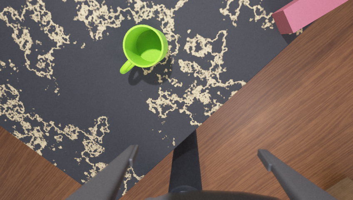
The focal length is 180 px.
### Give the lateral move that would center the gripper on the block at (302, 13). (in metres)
Right: 0.18 m

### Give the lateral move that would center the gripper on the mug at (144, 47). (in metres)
Left: 0.09 m

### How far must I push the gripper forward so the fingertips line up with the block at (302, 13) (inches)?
~9 in

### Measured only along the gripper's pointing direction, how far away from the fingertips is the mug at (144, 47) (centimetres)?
~28 cm

